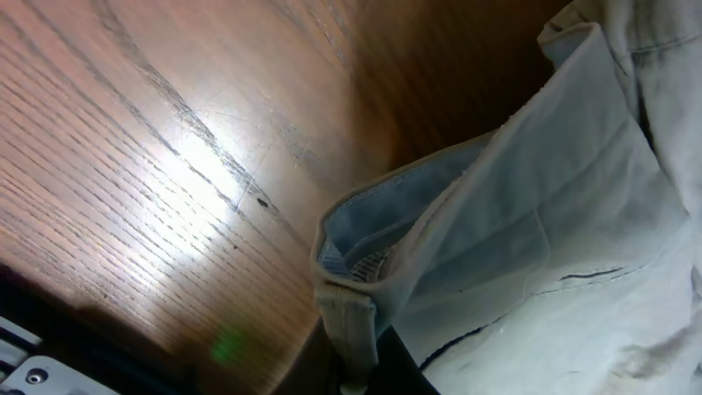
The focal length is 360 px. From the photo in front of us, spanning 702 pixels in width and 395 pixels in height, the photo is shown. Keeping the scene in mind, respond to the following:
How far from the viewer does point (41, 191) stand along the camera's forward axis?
17.7 cm

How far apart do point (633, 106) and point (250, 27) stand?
0.191 metres

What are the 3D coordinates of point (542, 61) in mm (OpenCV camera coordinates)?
(95, -69, 178)

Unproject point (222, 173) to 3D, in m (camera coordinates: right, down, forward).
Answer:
(-0.068, -0.013, 0.183)

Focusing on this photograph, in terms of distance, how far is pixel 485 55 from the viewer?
174mm

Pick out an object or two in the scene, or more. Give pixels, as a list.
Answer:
- band (346, 323)

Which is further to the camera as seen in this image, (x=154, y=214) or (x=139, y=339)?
(x=139, y=339)

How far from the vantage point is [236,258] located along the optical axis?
0.202m

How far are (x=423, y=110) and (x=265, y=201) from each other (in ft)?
0.312

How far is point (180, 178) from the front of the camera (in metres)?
0.182

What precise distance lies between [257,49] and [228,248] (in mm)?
106

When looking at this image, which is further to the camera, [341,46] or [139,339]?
[139,339]

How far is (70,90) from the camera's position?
0.161 m

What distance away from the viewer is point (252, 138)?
0.178m

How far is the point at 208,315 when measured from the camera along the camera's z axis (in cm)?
21.5

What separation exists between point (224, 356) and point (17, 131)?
6.49 inches

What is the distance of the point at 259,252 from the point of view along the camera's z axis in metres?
0.202
